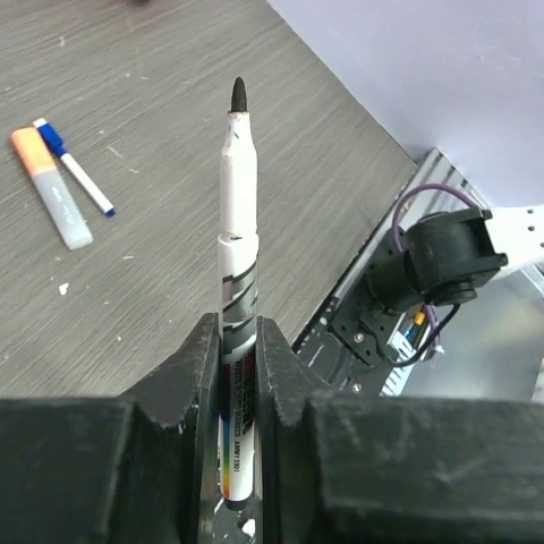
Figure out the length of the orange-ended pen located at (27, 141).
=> ~11.8 centimeters
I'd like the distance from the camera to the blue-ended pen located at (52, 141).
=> ~40.4 centimeters
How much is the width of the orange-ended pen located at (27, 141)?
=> ~2.3 centimeters
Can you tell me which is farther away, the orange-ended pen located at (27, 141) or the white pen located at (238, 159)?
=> The orange-ended pen
